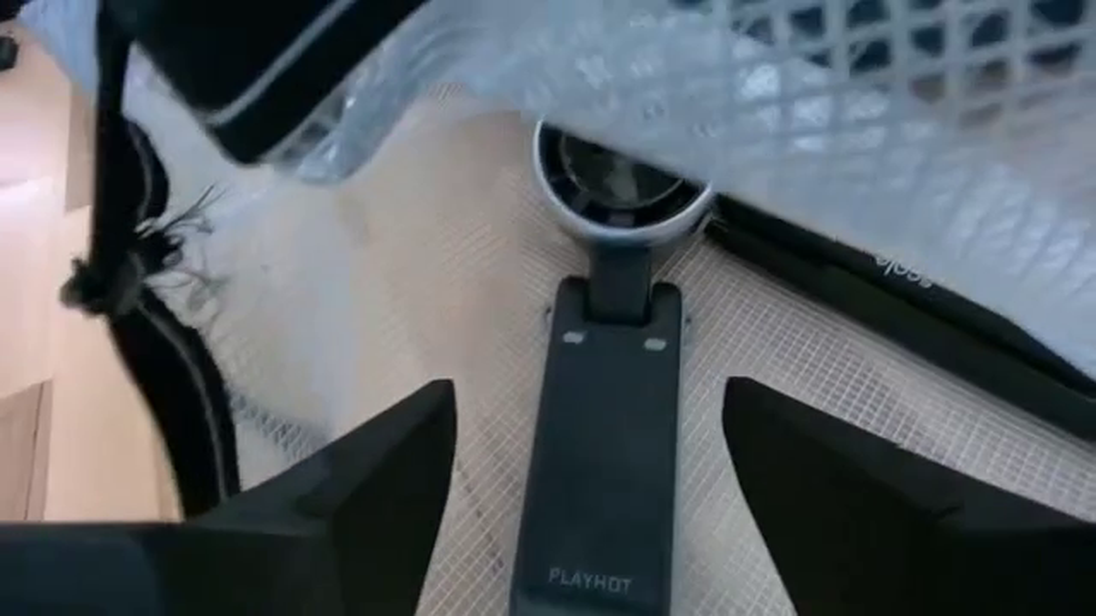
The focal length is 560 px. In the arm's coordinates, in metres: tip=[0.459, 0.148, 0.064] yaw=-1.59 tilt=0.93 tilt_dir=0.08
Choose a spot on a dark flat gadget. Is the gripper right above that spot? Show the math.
Dark flat gadget: at (600, 462)
Where the gripper would land: (609, 477)
Gap right in the image ≈ -0.002 m
Gap up in the image ≈ 0.005 m
Image right, in the arm's axes = (cos(yaw), sin(yaw)) = (cos(-1.59), sin(-1.59)) = (-0.019, -1.000)
Image up, in the arm's axes = (-sin(yaw), cos(yaw)) = (1.000, -0.019)
Move = gap right × image right + gap up × image up = -0.002 × (-0.019, -1.000) + 0.005 × (1.000, -0.019) = (0.005, 0.002) m
New position = tip + move = (0.459, 0.148) + (0.005, 0.002) = (0.464, 0.150) m
Distance to move = √(0.005² + 0.002²) = 0.005 m
Lined up (within 0.02 m)? 0.005 < 0.02, so yes
